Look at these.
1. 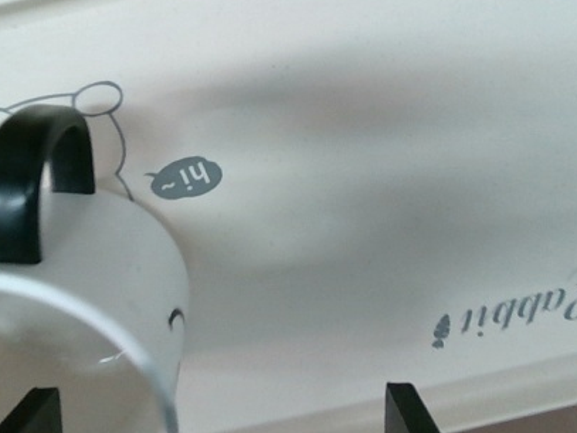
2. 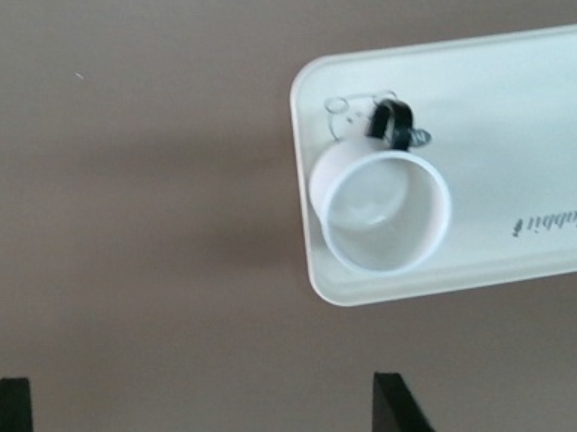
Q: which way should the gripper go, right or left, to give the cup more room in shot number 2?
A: left
